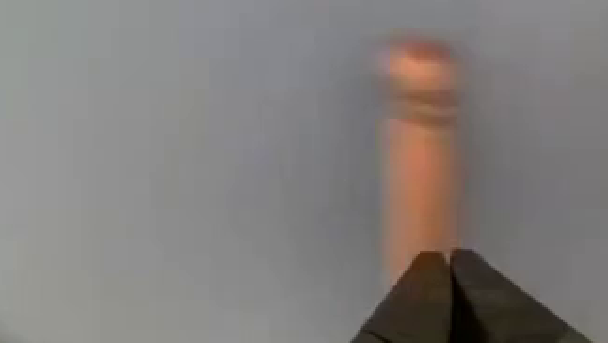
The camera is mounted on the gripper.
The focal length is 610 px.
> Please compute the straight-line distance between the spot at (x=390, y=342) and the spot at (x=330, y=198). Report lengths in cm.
4.9 centimetres
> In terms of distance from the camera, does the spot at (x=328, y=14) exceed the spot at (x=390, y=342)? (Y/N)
Y
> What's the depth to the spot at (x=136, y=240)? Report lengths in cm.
12.4 centimetres
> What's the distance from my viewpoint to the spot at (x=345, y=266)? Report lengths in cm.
11.9 centimetres
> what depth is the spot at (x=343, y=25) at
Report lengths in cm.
11.0 centimetres
